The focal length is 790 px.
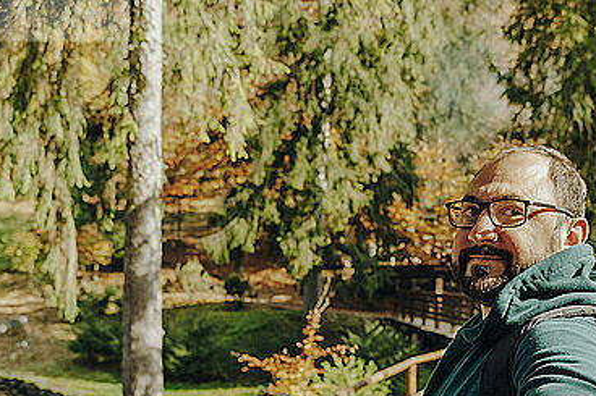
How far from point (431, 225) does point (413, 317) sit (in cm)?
267

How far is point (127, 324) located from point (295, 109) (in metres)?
9.98

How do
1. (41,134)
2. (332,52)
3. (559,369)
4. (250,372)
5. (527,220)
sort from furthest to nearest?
(250,372)
(332,52)
(41,134)
(527,220)
(559,369)

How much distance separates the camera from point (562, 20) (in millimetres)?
12685

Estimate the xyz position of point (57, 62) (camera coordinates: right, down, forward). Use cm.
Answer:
(-229, -129, 792)

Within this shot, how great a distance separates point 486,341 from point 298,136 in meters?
16.1

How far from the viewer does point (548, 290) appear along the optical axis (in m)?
1.31

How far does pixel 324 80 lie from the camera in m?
16.8

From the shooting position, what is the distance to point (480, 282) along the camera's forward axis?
4.96ft

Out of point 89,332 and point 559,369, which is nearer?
point 559,369

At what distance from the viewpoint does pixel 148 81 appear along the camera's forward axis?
7696 millimetres

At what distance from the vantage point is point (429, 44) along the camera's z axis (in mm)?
19341

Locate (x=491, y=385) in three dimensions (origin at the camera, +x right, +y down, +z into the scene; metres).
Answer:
(0.31, 0.30, 1.22)

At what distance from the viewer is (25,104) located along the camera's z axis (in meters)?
7.80

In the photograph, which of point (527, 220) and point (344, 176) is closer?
point (527, 220)

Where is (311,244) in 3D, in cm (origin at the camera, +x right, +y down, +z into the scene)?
(31, 103, 1725)

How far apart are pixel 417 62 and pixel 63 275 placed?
11.9 m

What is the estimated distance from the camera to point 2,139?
7.81 m

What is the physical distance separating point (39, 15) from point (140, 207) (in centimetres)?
199

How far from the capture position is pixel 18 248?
2635cm

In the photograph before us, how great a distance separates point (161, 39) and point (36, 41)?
114 centimetres

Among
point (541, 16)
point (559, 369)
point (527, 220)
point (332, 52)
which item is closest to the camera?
point (559, 369)
